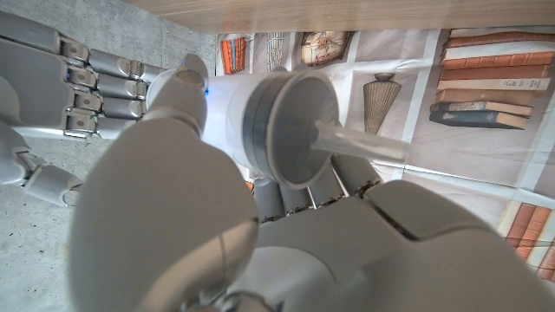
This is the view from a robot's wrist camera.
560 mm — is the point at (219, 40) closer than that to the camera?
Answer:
no
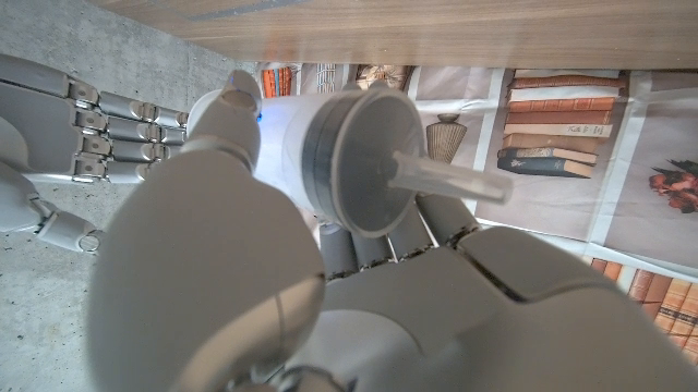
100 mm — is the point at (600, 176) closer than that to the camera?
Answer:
no
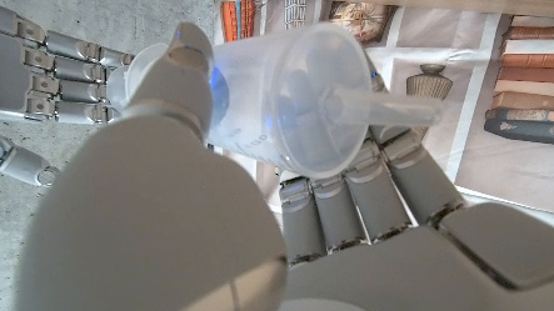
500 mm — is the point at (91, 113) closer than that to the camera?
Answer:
yes
